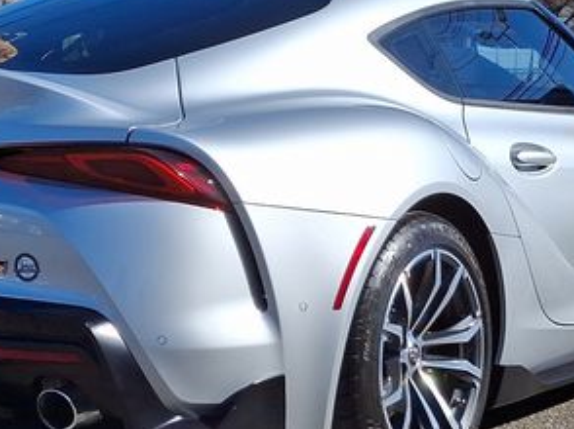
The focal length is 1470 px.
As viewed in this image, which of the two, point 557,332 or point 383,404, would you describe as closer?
point 383,404

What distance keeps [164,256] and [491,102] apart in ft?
5.02

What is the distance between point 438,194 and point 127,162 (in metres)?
0.97

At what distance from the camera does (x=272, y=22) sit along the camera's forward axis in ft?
13.5

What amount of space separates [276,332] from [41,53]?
115cm

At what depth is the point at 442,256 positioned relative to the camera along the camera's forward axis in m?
4.01

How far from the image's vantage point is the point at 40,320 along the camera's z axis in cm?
339

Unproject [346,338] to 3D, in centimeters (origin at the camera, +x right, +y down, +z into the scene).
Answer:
(15, 31, 365)

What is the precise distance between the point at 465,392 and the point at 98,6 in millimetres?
1594

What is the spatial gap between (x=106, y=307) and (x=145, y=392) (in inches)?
8.6

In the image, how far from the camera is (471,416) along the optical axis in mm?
4160

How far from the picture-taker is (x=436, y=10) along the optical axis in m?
4.55

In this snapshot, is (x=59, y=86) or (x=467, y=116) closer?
(x=59, y=86)

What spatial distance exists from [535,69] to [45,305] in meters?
2.17

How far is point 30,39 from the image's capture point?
4.26 meters

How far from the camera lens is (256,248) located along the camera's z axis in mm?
3469

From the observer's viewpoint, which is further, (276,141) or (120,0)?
(120,0)

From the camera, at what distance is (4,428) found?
4.75 m

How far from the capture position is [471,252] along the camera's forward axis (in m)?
4.15

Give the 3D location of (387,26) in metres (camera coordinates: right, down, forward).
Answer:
(0.29, -0.55, 4.32)

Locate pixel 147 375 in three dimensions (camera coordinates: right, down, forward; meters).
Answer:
(-0.32, 0.37, 3.38)
